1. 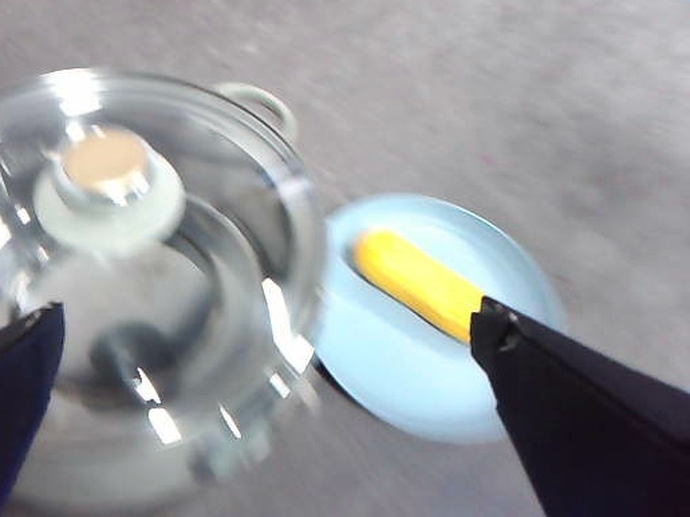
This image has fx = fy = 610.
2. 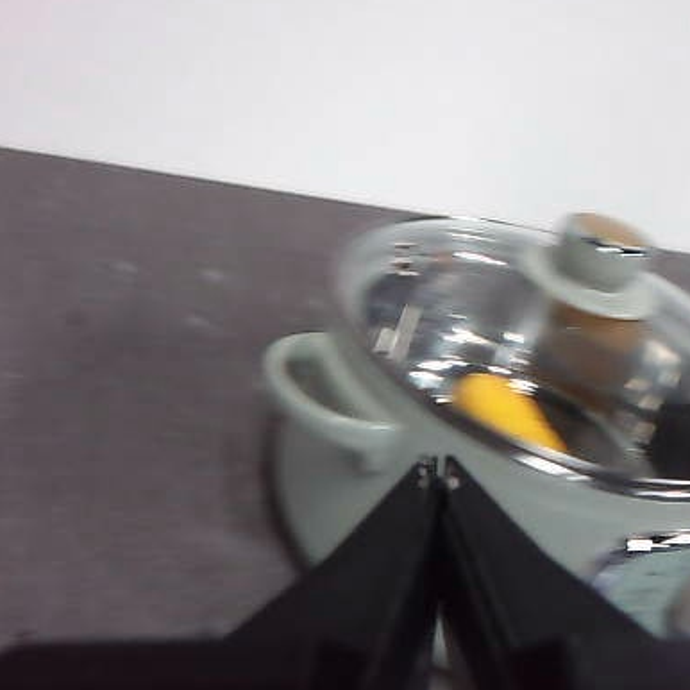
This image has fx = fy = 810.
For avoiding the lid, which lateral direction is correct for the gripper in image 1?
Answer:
right
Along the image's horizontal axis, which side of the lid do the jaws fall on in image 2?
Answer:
left
